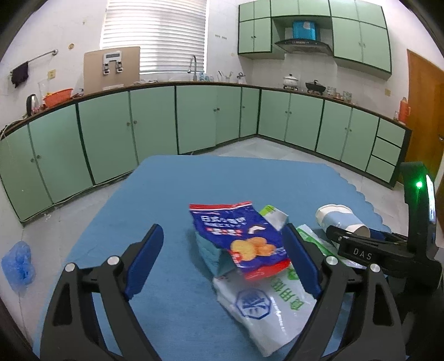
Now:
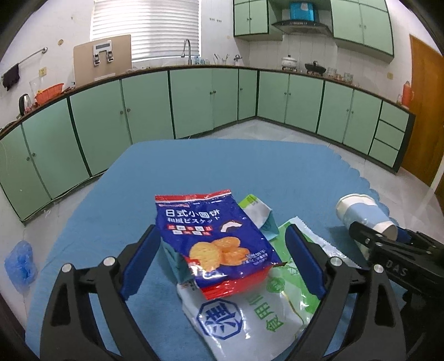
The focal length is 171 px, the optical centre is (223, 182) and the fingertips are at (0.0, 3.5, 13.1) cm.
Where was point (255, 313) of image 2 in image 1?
[280, 297]
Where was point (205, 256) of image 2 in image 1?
[243, 249]
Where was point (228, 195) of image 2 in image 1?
[249, 206]
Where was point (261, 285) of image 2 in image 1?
[283, 275]
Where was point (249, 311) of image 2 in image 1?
[275, 296]
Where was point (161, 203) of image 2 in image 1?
[195, 211]
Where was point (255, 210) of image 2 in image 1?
[274, 217]
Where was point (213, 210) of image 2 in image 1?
[239, 217]
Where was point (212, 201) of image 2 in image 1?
[237, 210]
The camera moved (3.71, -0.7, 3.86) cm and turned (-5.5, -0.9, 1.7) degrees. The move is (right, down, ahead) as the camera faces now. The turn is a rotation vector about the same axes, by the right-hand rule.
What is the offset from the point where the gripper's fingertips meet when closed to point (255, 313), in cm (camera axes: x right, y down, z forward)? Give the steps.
Match in image 1: (280, 297)
Lens distortion: too large to triangulate
Depth by eye ≈ 10.9 cm
Right of the camera ≈ 2.6 cm
Down from the camera ≈ 10.8 cm
From the fingertips = (right, down, depth) - fingertips = (2.6, 10.8, 10.9) - (0.0, 3.5, 13.1) = (2.6, 7.3, -2.2) cm
Between the fingers? no
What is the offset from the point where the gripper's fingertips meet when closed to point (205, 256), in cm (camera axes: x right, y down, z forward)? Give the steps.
Match in image 1: (243, 249)
Lens distortion: small
With the camera's turn undone = (243, 249) rotated by (5.5, 0.9, -1.7) degrees = (247, 230)
Parallax in x = 247 - 205 = 42 px
Pixels from centre = 247 - 223 = 24 px
Depth = (focal length · move right - pixels from centre · move ahead) / parallax = (171 · 3.71 - 24 · 3.86) / 42 = (634.41 - 92.64) / 42 = 541.77 / 42 = 12.9 cm
Right of the camera ≈ -1.5 cm
Down from the camera ≈ 6.0 cm
From the fingertips = (right, down, depth) - fingertips = (-1.5, 6.0, 12.9) - (0.0, 3.5, 13.1) = (-1.5, 2.5, -0.2) cm
Between the fingers? no
